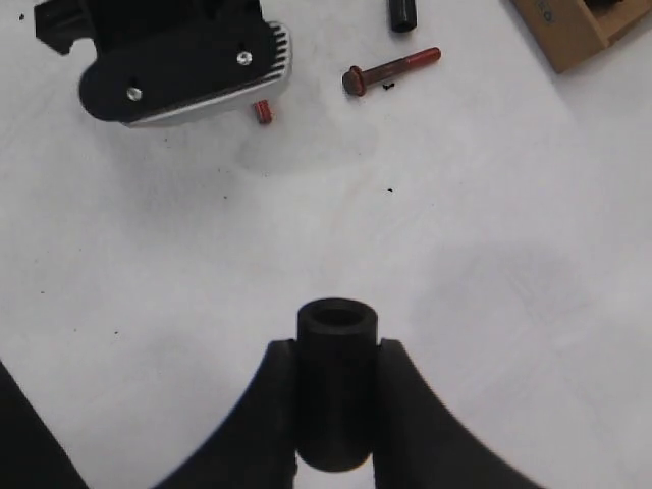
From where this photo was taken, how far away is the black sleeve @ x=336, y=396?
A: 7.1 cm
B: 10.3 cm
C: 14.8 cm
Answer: B
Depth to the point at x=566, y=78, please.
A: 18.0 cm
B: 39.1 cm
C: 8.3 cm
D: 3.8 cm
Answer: B
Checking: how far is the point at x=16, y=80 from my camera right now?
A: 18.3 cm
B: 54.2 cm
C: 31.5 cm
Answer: C
